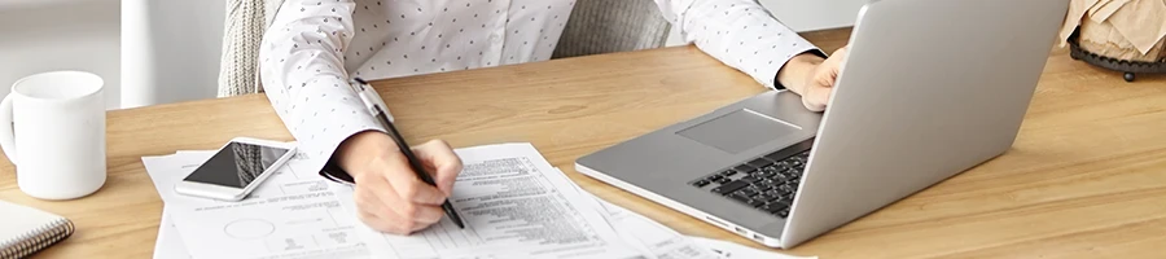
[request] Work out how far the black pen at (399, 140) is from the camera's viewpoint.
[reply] Close to 166.6 centimeters.
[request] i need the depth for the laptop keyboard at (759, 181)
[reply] Roughly 176.2 centimeters.
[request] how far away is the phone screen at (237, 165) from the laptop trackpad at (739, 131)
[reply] It comes to 43.9 centimeters.
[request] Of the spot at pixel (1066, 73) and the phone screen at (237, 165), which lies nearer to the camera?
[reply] Going with the phone screen at (237, 165).
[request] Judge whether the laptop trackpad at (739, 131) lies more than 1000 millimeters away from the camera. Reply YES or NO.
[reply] YES
